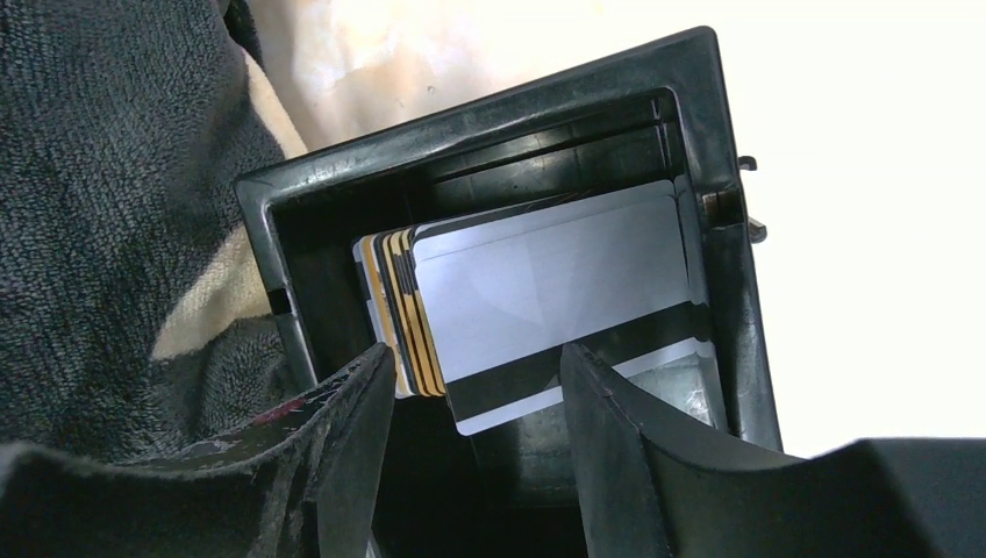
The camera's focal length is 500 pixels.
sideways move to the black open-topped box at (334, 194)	left by 4.1 centimeters
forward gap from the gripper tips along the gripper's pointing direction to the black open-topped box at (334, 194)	3.1 centimeters
